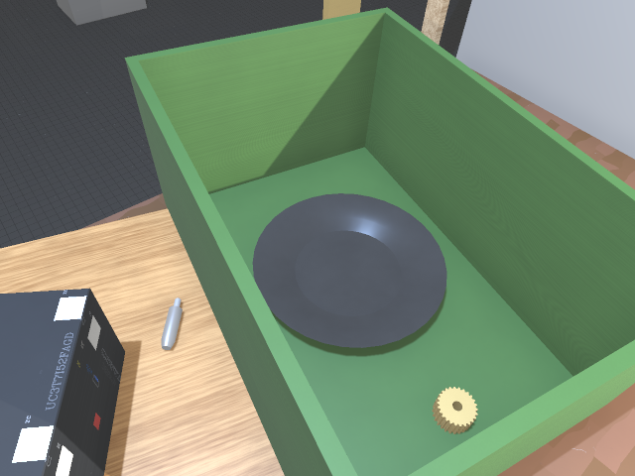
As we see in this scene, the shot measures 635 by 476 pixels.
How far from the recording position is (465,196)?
45.0 centimetres

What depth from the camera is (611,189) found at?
314 mm

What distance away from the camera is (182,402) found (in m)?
0.37

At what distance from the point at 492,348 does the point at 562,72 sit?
422 mm

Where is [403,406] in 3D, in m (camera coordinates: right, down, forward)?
(0.069, 0.135, 0.378)

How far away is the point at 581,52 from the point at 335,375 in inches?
20.43

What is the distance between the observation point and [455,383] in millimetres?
393

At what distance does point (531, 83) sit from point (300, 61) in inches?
15.27

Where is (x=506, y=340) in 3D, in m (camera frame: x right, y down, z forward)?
(0.169, 0.092, 0.421)

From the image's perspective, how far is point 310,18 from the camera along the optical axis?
2.90m

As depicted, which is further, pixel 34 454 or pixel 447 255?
pixel 447 255

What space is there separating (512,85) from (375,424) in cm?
55.3

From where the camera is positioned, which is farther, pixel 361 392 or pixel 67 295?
pixel 361 392

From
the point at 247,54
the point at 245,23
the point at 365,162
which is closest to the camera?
the point at 247,54

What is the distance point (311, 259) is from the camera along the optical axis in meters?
0.47

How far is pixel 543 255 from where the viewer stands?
1.269ft

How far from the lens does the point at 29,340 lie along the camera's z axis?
11.83 inches
